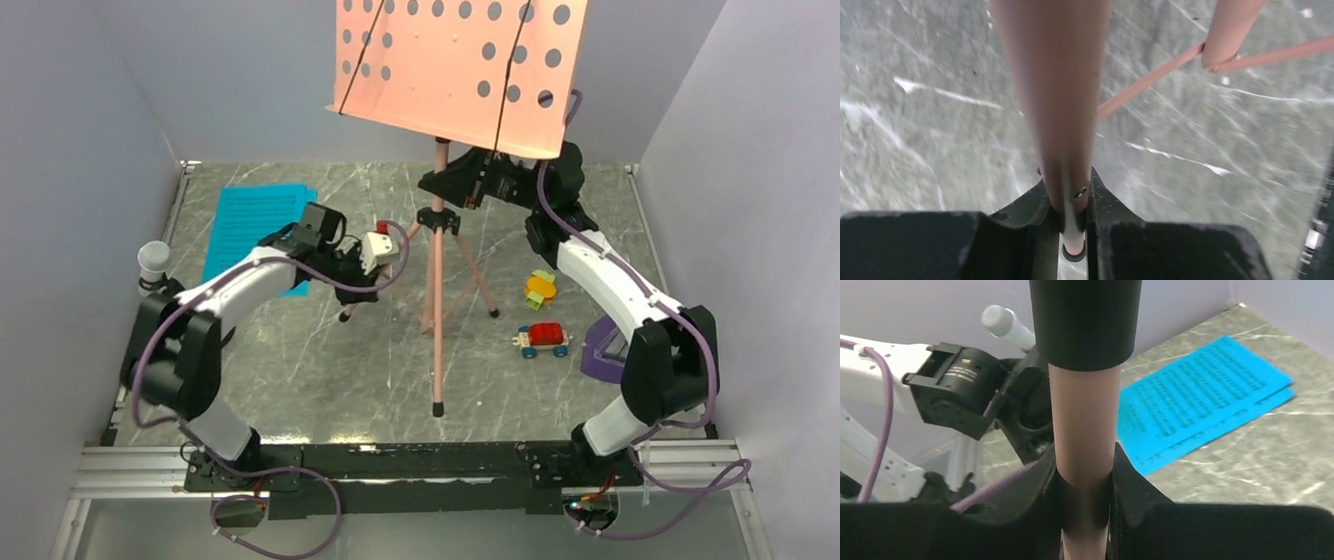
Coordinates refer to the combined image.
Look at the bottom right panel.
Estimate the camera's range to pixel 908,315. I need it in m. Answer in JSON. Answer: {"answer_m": 0.663}
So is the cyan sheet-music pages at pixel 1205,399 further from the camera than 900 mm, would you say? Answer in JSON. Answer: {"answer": false}
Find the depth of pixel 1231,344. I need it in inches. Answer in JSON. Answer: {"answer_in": 26.7}
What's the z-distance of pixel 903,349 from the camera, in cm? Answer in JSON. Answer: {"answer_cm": 32.9}
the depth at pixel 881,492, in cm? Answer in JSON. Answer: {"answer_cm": 50.5}
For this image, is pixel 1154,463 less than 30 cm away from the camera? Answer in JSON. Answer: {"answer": false}
